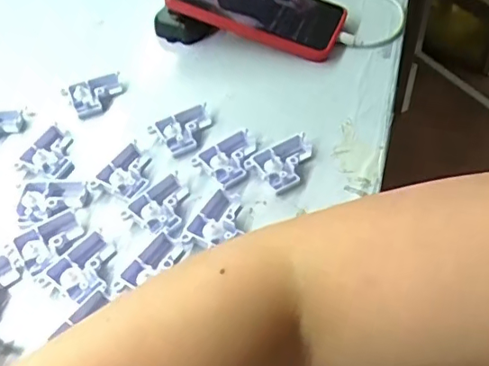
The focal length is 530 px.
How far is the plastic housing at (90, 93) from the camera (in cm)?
45.5
